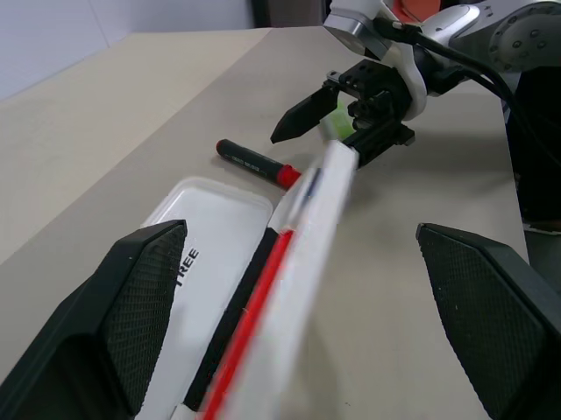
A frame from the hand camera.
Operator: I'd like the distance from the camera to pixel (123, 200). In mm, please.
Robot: It's roughly 334mm from the lens.
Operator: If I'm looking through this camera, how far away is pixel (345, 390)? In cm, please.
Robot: I'd estimate 17.4cm.
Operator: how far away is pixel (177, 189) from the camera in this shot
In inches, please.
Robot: It's 13.1in away.
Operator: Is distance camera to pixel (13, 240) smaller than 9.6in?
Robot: No
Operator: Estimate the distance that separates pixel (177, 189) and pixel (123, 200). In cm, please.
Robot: Estimated: 5.4cm.
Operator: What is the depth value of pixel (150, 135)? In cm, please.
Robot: 43.5cm, roughly.
